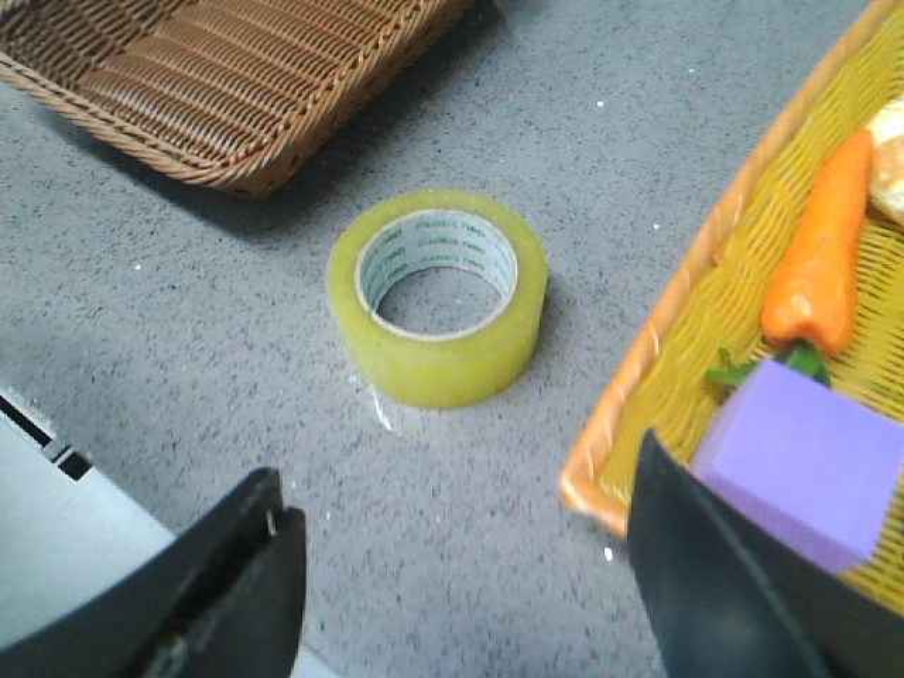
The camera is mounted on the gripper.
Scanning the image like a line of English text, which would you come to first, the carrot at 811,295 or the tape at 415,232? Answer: The tape
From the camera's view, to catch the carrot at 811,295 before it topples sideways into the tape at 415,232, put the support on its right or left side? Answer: Left
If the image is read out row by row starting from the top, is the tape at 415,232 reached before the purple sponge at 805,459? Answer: Yes
